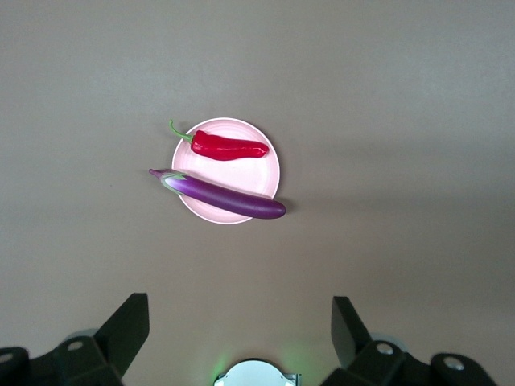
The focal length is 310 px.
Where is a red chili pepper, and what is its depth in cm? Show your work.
Position in the image: (219, 148)
Opposite edges: (178, 136), (260, 156)
Size in pixels = √((260 − 178)² + (156 − 136)²) = 84 px
Actual size ≈ 14.7 cm
Depth = focal length × actual size ÷ size in pixels = 310 × 14.7 ÷ 84 = 54.2 cm
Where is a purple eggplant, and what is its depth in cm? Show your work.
Position in the image: (249, 205)
Opposite edges: (155, 176), (282, 215)
Size in pixels = √((282 − 155)² + (215 − 176)²) = 133 px
Actual size ≈ 23.3 cm
Depth = focal length × actual size ÷ size in pixels = 310 × 23.3 ÷ 133 = 54.3 cm
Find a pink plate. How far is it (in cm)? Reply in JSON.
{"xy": [254, 176], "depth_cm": 58.8}
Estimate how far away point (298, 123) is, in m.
0.567
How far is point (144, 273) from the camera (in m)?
0.657
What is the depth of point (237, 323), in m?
0.679
